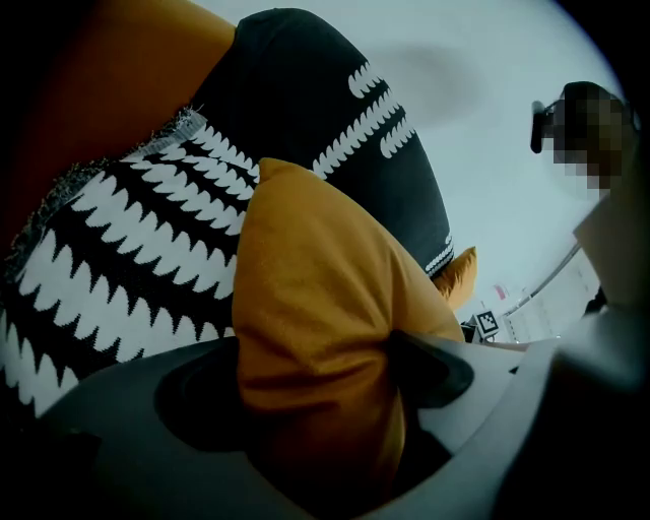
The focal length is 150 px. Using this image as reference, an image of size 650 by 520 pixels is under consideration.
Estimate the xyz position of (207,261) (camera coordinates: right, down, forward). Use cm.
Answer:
(-10.1, 0.0, 11.6)

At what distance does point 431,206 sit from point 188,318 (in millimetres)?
557

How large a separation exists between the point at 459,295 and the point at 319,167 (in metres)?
0.736

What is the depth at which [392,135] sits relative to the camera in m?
0.248

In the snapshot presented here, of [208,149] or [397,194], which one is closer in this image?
[208,149]

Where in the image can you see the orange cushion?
(325,306)

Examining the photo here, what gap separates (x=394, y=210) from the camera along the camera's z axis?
1.230ft

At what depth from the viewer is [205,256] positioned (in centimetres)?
11.7

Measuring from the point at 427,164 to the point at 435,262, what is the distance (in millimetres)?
425

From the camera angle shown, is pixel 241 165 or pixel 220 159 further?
pixel 241 165

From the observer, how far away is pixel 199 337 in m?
0.084

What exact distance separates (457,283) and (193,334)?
789 millimetres

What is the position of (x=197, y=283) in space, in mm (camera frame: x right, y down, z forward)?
(-100, 18, 102)

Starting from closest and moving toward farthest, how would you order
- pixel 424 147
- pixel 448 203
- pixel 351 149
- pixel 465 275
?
1. pixel 351 149
2. pixel 424 147
3. pixel 448 203
4. pixel 465 275

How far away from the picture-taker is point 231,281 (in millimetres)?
123

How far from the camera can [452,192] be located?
1.333 ft

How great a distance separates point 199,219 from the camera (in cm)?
12.5

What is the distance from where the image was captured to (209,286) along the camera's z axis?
10.8 cm
